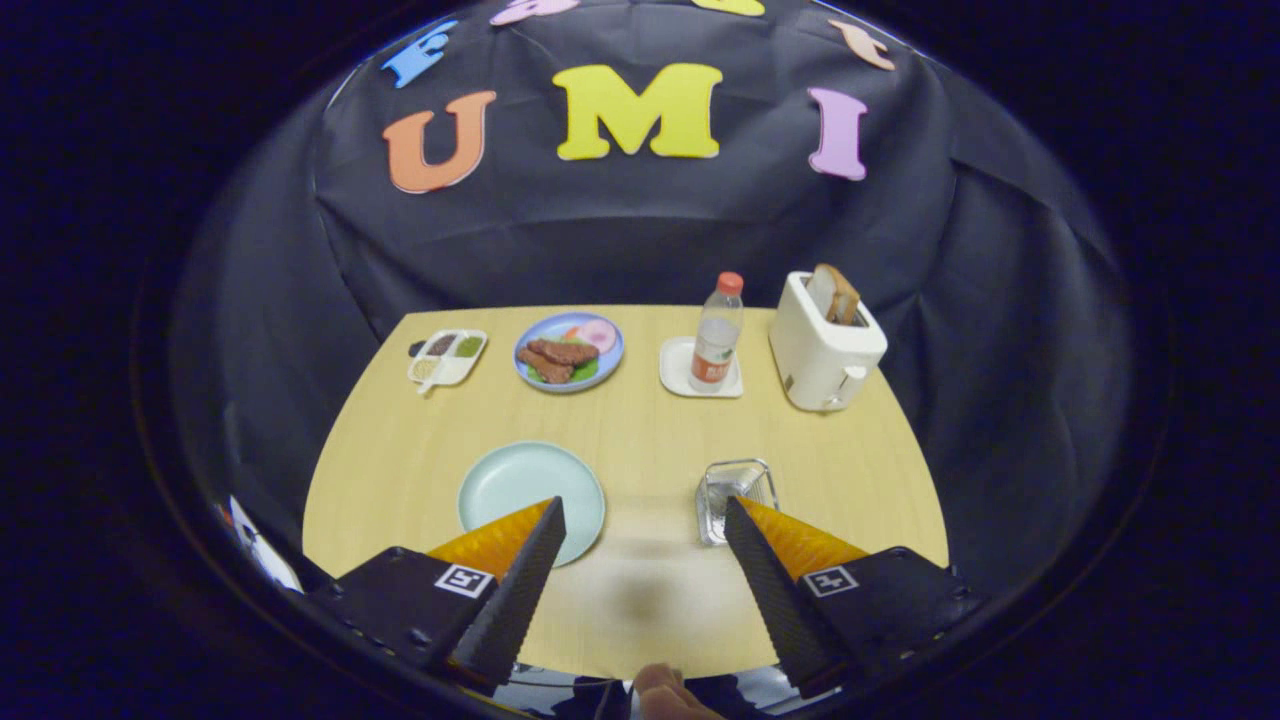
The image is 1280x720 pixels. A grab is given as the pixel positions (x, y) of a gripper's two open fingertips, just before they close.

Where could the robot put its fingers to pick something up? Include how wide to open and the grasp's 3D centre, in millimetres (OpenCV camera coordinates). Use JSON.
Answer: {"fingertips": [[695, 295], [756, 301]], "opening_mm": 78, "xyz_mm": [95, -97, 384]}

